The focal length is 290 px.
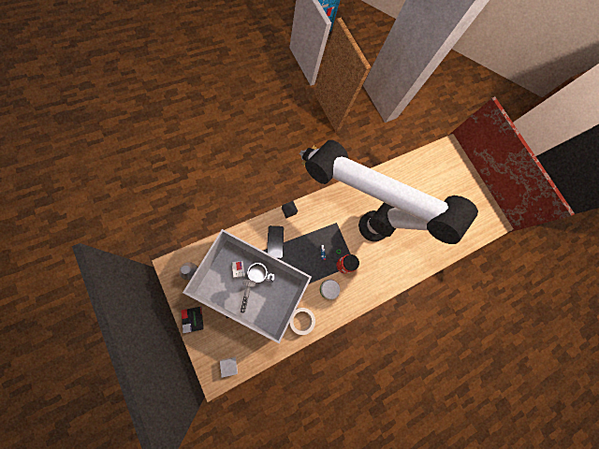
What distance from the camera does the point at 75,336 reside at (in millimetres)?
1581

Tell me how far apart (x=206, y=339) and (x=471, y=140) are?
1.569 meters

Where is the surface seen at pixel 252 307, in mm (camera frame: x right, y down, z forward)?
(-194, 339, 1178)

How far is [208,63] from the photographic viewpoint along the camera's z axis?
214.4 cm

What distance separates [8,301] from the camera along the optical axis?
5.168 feet

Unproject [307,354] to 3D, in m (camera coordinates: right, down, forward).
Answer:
(0.048, 0.783, 1.737)

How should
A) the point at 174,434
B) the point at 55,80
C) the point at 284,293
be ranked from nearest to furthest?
the point at 174,434 → the point at 284,293 → the point at 55,80

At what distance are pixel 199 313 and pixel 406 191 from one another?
34.96 inches

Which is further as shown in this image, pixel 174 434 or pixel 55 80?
pixel 55 80

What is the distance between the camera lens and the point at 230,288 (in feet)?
3.883

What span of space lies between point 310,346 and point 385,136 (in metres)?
1.614

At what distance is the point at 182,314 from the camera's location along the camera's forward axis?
1111 millimetres

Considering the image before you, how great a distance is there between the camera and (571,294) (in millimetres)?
2113

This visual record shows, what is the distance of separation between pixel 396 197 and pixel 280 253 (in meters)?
0.544

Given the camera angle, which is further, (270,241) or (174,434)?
(270,241)

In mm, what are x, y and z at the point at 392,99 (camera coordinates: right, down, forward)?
(669, -898, 2067)

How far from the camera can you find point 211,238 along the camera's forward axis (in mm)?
1227

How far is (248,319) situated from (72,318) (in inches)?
45.35

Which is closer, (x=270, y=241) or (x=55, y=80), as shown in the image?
(x=270, y=241)

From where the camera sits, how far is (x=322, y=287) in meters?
1.210

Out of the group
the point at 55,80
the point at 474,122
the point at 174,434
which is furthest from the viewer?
the point at 55,80

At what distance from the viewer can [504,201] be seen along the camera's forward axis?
144.8cm

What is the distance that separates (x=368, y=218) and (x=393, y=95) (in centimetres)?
119.6
